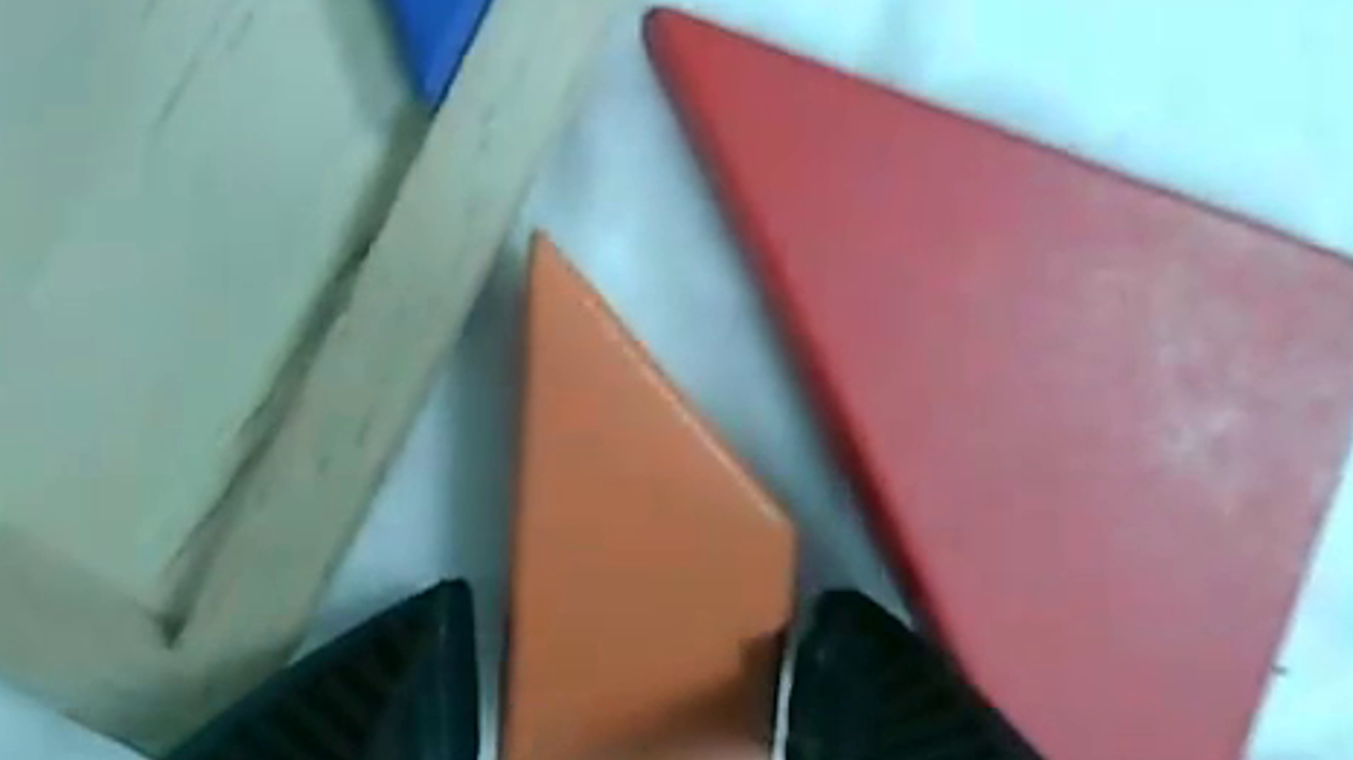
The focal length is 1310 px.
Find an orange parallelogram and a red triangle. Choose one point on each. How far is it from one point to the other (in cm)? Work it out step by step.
Orange parallelogram: pixel (638, 659), depth ≈ 12.0 cm
Red triangle: pixel (1034, 400), depth ≈ 11.7 cm
Offset in the image plane ≈ 4.2 cm
Depth offset = 12.0 - 11.7 = 0.3 cm
Distance = √(offset in the image plane² + depth offset²) = √(4.2² + 0.3²) = 4.2 cm
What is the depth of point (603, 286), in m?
0.124
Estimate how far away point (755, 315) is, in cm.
12.4
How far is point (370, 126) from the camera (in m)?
0.119
